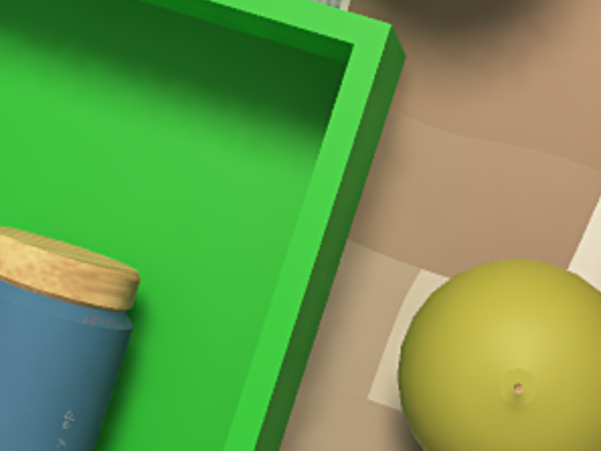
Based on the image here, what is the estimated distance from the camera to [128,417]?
547mm

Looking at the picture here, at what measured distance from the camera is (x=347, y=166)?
0.470 metres

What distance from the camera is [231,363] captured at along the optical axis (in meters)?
0.542

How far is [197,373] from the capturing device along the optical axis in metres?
0.544

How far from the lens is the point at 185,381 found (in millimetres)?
545

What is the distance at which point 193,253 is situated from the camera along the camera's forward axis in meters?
0.545

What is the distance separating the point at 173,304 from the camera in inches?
21.49

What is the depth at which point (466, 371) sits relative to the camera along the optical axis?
460 millimetres

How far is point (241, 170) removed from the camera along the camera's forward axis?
543 millimetres

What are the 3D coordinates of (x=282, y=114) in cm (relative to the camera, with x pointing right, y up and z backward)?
(-0.7, 4.3, -54.1)
